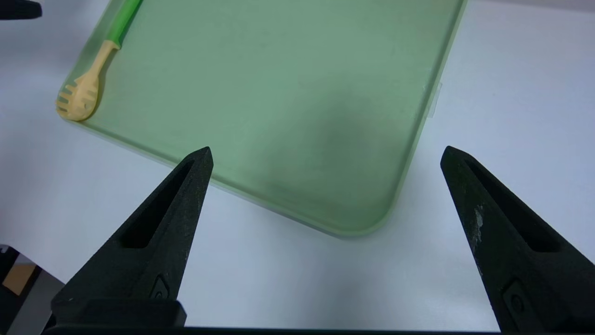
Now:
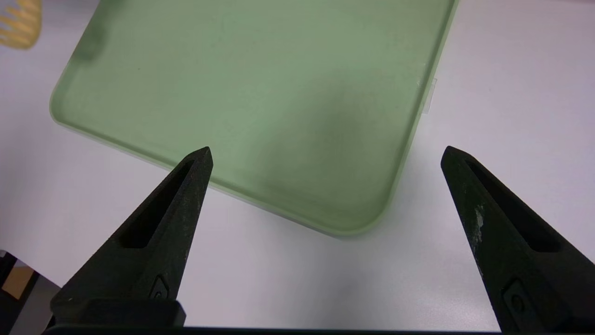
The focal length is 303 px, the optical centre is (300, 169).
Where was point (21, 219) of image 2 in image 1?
[25, 214]
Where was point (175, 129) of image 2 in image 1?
[181, 128]
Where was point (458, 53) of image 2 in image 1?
[463, 59]
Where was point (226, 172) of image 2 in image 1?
[229, 171]
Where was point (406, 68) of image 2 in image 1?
[412, 72]
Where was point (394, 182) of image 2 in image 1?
[398, 184]
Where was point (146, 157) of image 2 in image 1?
[151, 155]
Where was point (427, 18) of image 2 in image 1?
[432, 24]
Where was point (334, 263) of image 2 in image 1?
[337, 264]
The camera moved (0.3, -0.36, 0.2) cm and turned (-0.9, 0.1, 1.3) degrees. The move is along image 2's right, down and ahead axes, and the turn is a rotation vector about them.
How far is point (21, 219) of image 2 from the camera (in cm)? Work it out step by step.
Match in image 1: (25, 214)
Lens distortion: small
Without the rotation = (25, 214) rotated by (0.9, -0.1, -1.3) degrees = (26, 215)
Disparity in x = 26 - 21 = 5 px, too small to triangulate
Depth by eye: about 31.9 cm
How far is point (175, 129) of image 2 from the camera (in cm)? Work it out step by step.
Match in image 1: (181, 128)
Lens distortion: small
Without the rotation = (181, 128) rotated by (0.9, -0.1, -1.3) degrees = (179, 126)
Disparity in x = 179 - 175 = 4 px, too small to triangulate
Depth by eye: about 29.0 cm
